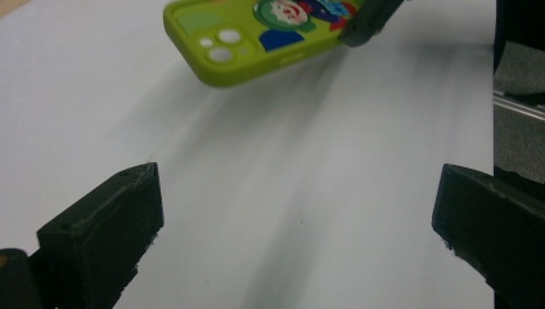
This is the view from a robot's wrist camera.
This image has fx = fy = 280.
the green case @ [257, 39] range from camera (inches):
6.7
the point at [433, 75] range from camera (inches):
11.2
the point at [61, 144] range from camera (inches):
8.5
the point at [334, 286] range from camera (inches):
6.8
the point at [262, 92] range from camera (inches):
10.1
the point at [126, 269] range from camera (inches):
2.7
